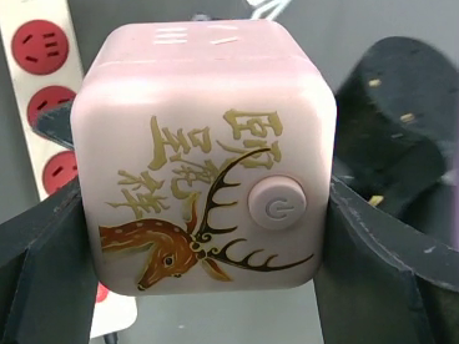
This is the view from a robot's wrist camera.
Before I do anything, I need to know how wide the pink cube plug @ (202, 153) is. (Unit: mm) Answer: about 55 mm
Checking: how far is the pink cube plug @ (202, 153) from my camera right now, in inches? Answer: about 4.0 in
